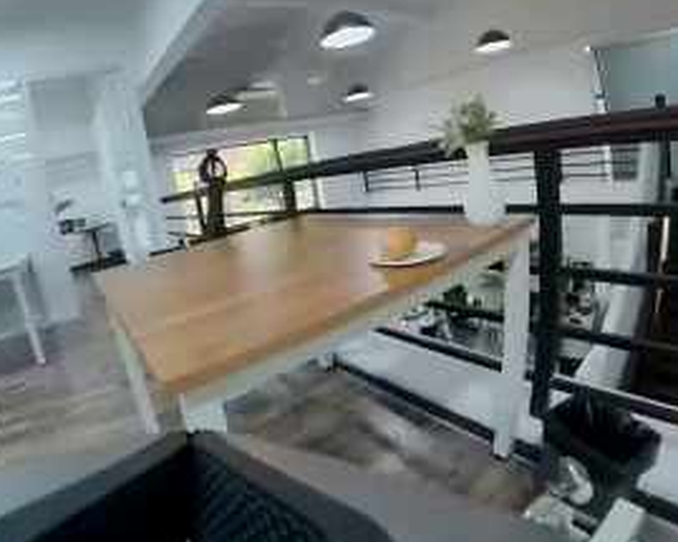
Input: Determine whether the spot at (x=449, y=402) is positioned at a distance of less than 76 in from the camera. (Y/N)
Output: Y
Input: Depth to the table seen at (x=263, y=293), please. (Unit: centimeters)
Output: 75.0 cm
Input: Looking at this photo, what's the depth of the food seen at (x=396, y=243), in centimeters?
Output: 80.1 cm
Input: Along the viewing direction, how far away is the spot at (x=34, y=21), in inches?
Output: 91.5 in
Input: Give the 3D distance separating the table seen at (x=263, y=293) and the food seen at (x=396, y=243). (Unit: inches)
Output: 11.3 in
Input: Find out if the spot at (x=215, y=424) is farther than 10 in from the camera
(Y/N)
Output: Y
